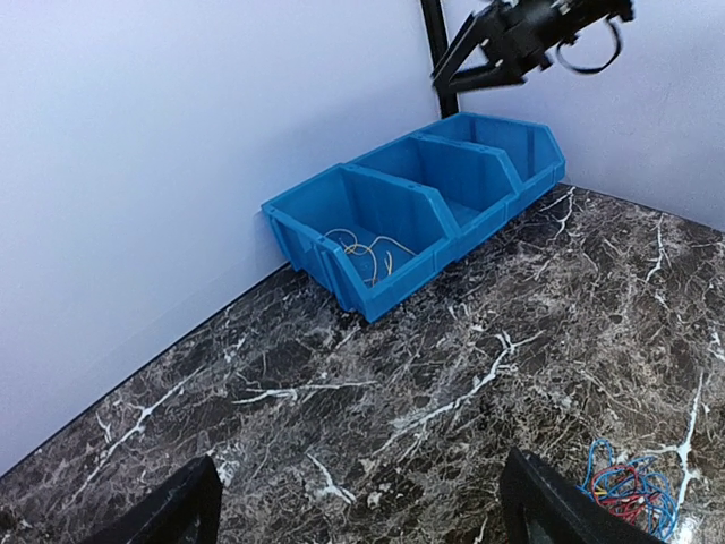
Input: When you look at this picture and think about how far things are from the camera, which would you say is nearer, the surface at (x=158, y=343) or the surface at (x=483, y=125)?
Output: surface at (x=158, y=343)
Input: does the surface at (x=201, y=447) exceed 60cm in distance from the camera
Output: No.
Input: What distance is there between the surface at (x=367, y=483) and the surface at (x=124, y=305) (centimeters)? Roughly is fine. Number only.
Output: 41
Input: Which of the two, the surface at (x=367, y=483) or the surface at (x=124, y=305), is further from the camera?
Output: surface at (x=124, y=305)
